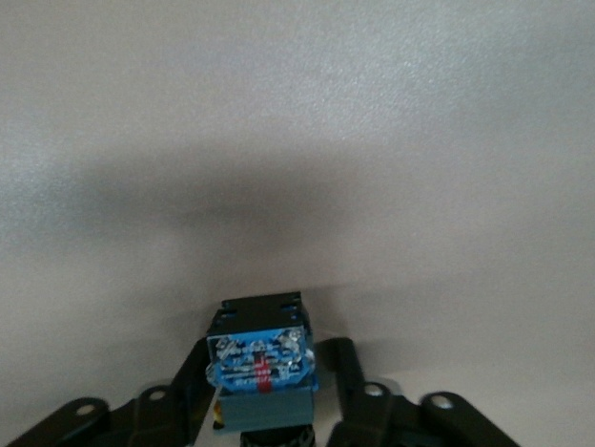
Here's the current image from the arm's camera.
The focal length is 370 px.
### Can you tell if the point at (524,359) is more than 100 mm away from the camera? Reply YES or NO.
YES.

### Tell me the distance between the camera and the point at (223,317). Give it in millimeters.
Approx. 134 mm.

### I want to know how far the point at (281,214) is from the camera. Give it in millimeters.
Approx. 141 mm.

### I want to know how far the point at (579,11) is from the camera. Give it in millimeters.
Approx. 127 mm.

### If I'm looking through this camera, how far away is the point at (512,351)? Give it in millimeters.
Approx. 157 mm.

